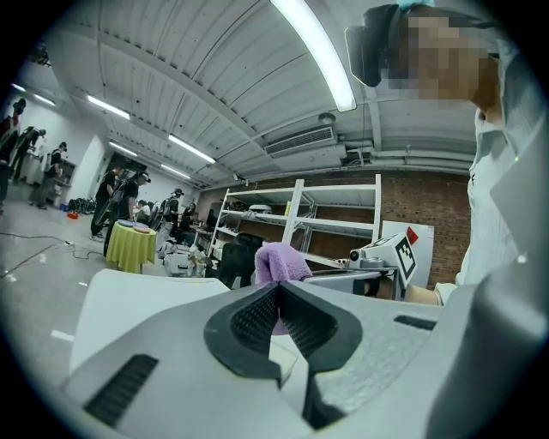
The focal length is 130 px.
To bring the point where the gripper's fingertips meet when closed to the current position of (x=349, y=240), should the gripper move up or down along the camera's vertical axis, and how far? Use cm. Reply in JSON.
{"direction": "down", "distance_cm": 28.6}

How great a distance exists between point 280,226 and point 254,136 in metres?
1.84

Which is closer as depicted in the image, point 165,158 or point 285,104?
point 285,104

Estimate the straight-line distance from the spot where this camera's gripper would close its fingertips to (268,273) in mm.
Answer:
38

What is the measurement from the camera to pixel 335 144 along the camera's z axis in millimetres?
1738

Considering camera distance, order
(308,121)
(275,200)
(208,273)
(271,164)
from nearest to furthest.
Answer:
(208,273)
(308,121)
(275,200)
(271,164)

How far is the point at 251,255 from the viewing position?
138.9 cm

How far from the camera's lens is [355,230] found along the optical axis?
1528 millimetres

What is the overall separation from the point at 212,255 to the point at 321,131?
335.3 cm

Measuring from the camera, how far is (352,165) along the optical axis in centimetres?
192.6

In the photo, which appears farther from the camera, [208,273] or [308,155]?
[308,155]

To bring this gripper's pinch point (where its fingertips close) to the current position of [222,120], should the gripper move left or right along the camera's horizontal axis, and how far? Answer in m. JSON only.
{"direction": "left", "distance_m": 1.022}

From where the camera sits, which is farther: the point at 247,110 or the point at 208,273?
the point at 247,110

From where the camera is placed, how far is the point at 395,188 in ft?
5.08

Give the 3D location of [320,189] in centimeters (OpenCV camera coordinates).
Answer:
(60.1, -37.8, 166.3)

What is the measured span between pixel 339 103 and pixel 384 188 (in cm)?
143.2

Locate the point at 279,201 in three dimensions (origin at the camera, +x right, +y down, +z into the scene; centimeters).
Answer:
(7.9, -34.8, 262.1)

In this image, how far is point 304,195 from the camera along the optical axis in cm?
202.5

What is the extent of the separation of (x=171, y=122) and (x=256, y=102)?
2192 millimetres

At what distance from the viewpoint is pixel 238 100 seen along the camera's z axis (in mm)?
1583

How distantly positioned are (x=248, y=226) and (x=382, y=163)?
3.00 m

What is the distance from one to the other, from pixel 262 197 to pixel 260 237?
141.3 centimetres

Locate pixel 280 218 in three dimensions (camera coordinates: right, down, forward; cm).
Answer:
(6.8, 0.1, 186.4)

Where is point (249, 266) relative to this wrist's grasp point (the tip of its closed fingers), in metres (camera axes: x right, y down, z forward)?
(-0.310, 0.504, 1.324)

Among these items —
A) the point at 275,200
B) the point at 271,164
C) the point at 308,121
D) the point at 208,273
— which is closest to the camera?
the point at 208,273

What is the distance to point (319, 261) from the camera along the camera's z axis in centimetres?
136.7

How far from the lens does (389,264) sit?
5.83 inches
